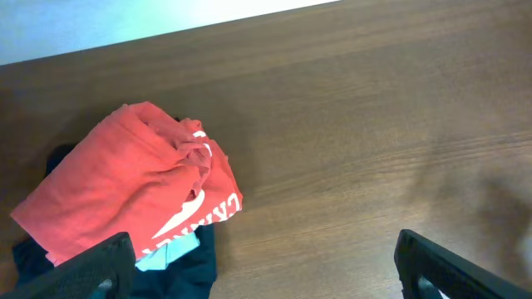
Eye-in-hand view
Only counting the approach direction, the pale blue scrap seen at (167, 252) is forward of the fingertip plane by 8.9 in.
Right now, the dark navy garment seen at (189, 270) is 13.7 in from the gripper tips.
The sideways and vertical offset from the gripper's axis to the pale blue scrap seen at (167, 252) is 5.9 in to the left and 9.7 in down.
